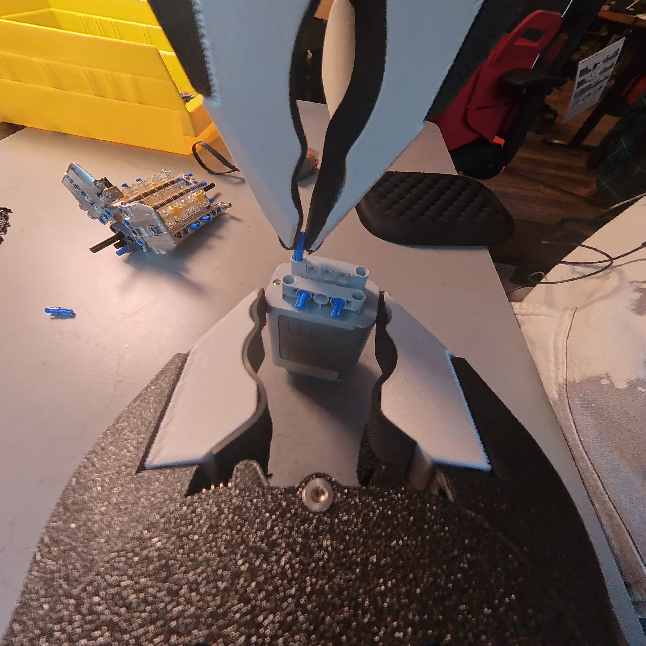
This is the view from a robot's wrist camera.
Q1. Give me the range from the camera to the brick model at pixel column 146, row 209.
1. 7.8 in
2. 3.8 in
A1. 1

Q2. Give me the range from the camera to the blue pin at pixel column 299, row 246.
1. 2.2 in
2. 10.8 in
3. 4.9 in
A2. 3

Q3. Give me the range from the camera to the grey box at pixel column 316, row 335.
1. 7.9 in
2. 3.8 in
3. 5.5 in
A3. 3

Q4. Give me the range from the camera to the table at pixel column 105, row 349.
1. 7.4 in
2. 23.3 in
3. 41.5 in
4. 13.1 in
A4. 1

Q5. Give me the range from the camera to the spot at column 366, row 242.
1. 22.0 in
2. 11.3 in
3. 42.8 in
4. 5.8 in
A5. 2

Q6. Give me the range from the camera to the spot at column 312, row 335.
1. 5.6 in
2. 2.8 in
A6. 1

